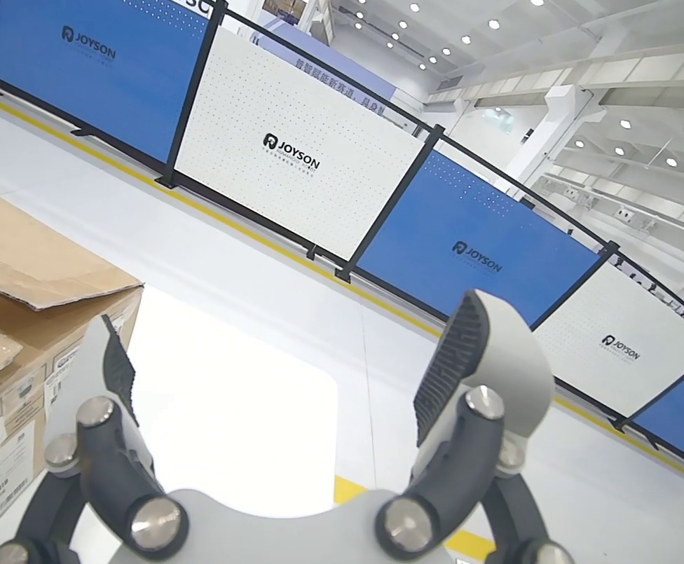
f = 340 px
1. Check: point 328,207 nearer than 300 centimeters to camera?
Yes
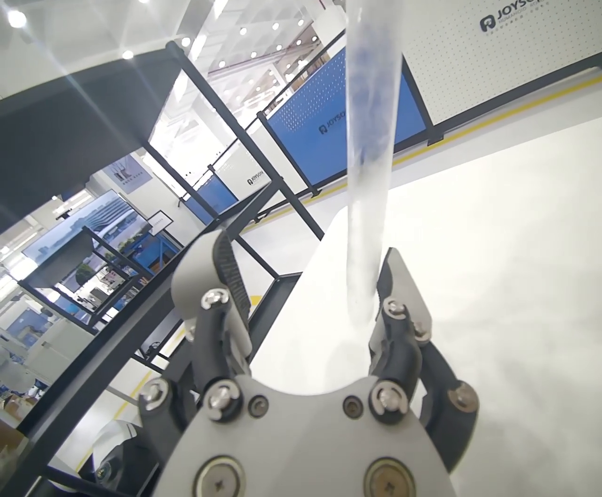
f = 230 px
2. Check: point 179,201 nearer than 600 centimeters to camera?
Yes
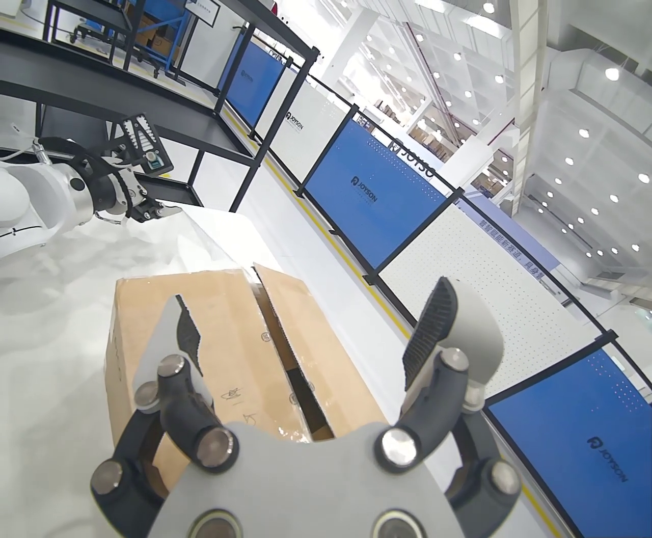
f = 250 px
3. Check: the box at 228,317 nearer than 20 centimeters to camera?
No
